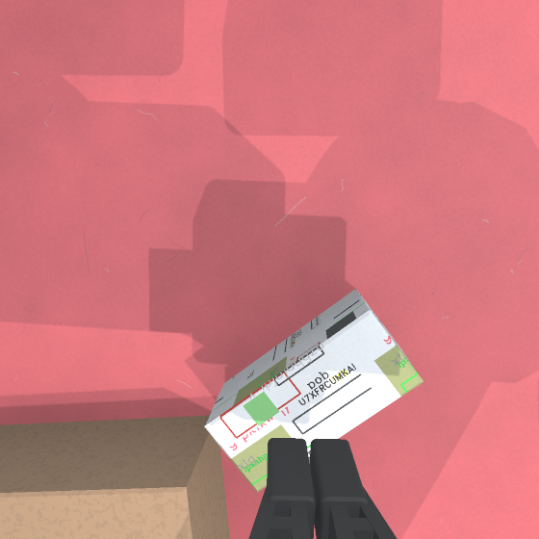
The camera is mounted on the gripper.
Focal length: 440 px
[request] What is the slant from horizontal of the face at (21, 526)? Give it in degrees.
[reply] 0
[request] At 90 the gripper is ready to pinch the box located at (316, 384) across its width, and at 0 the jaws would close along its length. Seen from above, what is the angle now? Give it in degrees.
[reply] 39
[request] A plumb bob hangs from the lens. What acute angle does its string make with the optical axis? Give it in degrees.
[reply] 9
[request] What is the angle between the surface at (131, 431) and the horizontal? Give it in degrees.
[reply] 90
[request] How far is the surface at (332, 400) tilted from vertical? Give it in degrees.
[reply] 90
